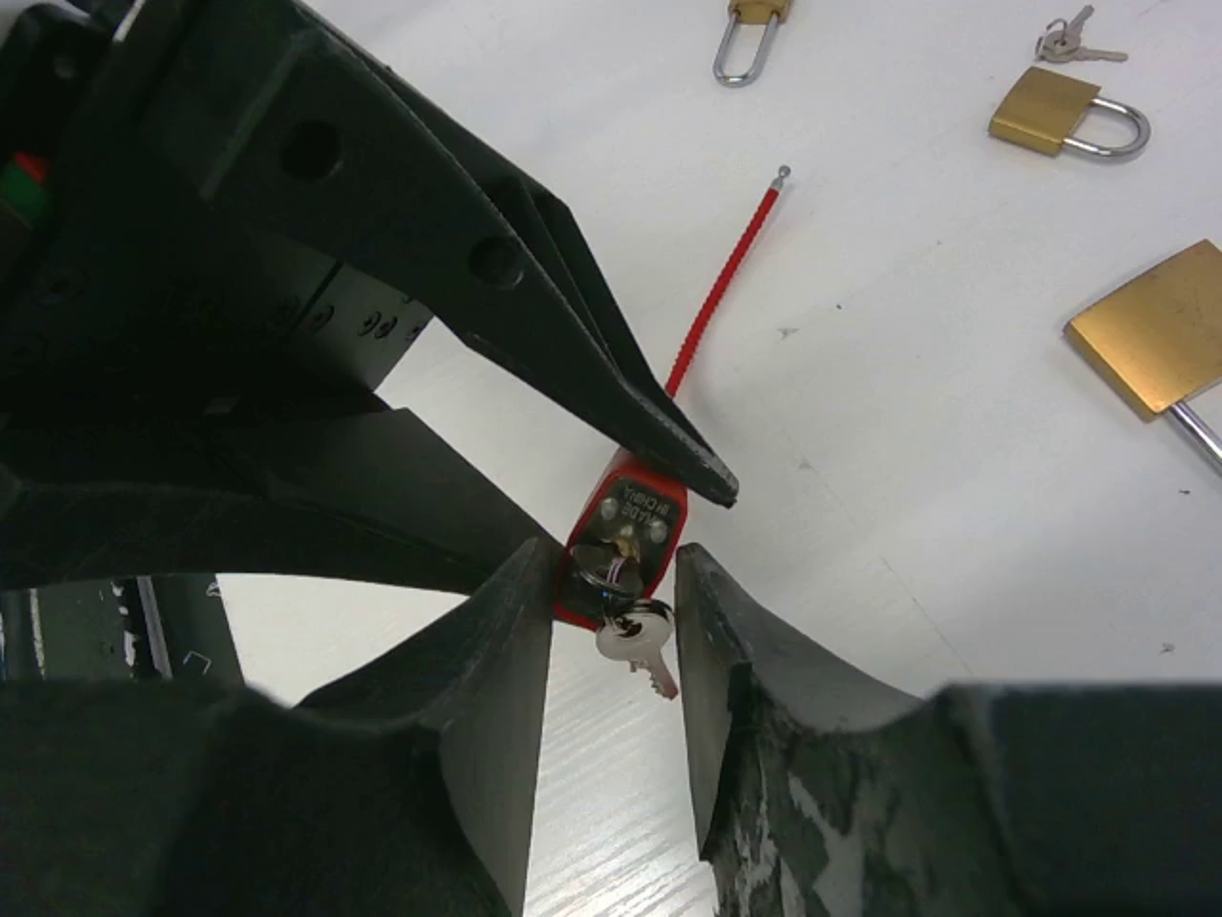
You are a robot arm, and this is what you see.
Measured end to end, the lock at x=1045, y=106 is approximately 59 mm.
